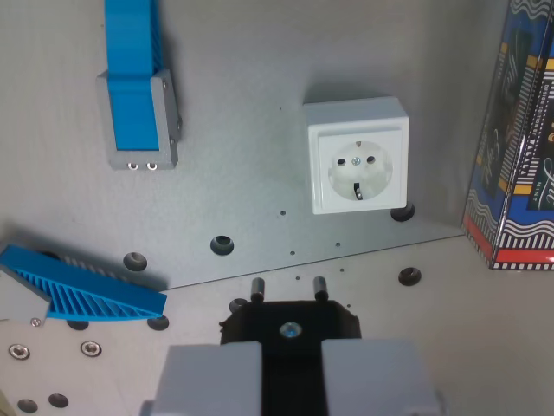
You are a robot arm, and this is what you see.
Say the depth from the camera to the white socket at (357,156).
0.338 m, roughly.
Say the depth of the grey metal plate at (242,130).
0.365 m, roughly.
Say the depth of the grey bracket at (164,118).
0.319 m, roughly.
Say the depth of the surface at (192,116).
0.360 m, roughly.
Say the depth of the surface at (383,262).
0.418 m, roughly.
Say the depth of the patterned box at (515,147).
0.312 m, roughly.
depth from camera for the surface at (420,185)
0.385 m.
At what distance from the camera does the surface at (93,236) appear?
I'd say 0.403 m.
